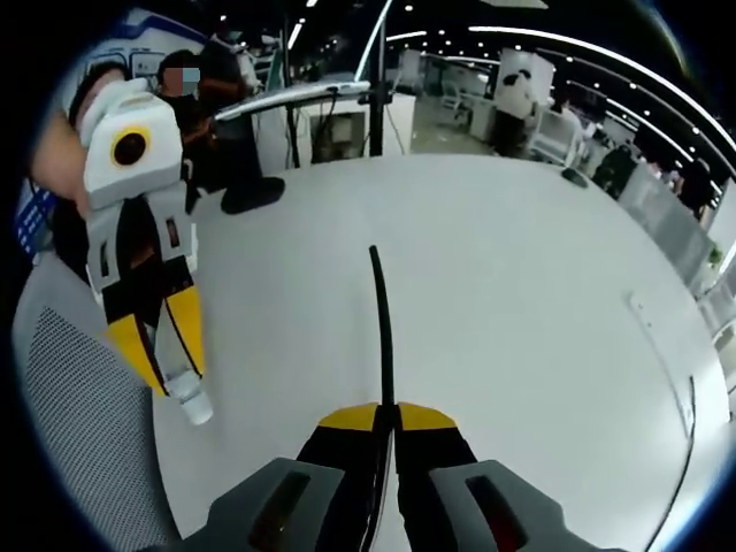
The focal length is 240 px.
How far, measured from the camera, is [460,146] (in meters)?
2.701

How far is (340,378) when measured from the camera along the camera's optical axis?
16.1 cm

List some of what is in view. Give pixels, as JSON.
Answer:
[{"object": "cable", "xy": [382, 322]}]

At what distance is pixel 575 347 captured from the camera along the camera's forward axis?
17.8 centimetres

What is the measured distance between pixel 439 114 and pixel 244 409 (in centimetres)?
507.1

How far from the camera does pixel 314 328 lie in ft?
0.611

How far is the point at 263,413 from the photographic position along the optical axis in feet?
0.454

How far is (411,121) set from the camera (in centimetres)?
150.6

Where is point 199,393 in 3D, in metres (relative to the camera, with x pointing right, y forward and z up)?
(-0.096, 0.094, -0.058)

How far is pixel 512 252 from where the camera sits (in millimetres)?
261

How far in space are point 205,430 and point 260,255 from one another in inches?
7.13

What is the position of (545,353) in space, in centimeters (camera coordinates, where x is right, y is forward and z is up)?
(15.1, 17.6, -6.2)

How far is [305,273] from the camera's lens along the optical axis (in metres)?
0.224

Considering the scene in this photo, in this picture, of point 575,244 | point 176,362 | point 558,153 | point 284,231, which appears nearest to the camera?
point 176,362

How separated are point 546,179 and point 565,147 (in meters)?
2.086

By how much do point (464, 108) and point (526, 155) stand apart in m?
2.114

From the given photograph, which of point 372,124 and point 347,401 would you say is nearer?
point 347,401

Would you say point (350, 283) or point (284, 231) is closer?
point (350, 283)
